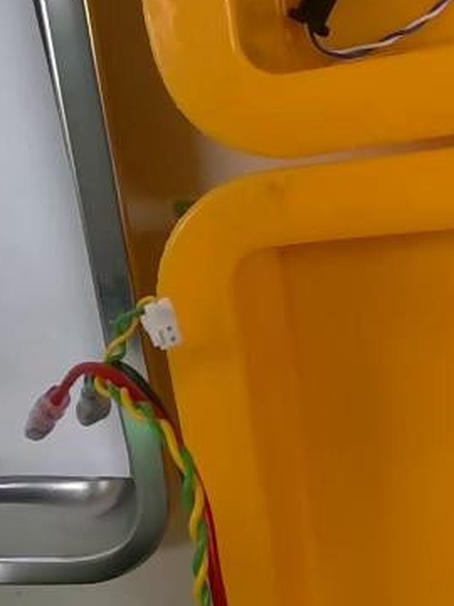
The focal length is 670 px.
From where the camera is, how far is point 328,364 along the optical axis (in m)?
0.209

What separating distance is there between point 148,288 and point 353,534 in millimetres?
110

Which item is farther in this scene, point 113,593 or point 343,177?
point 113,593

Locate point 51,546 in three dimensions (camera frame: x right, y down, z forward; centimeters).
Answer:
(-5.9, 8.2, 21.7)

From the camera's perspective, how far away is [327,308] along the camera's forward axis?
0.205 metres

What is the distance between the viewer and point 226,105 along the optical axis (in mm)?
129

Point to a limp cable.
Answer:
(190, 500)

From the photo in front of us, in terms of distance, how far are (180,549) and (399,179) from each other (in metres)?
0.171

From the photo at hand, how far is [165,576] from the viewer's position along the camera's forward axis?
0.248m

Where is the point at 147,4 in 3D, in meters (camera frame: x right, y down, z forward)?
(-0.015, -0.054, 0.126)

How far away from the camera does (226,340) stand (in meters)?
0.142

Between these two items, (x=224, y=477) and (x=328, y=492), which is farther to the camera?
(x=328, y=492)

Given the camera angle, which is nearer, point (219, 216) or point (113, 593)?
point (219, 216)

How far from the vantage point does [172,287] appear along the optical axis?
14.0 cm

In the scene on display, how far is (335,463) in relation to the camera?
219mm

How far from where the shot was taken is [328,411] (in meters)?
0.214

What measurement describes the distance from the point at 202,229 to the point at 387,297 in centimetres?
8.5

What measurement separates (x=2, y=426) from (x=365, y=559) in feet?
0.452
